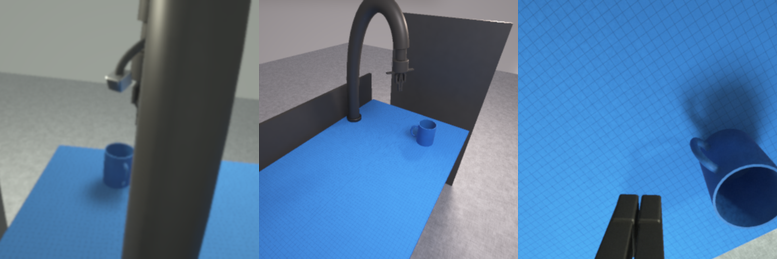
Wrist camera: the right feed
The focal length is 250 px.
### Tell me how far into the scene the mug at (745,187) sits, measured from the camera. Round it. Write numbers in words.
Thirty-seven centimetres.

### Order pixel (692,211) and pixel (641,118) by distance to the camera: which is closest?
Pixel (641,118).

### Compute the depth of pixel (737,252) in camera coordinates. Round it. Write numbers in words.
One hundred fifty-one centimetres.

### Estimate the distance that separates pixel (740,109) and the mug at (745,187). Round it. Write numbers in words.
Twelve centimetres.

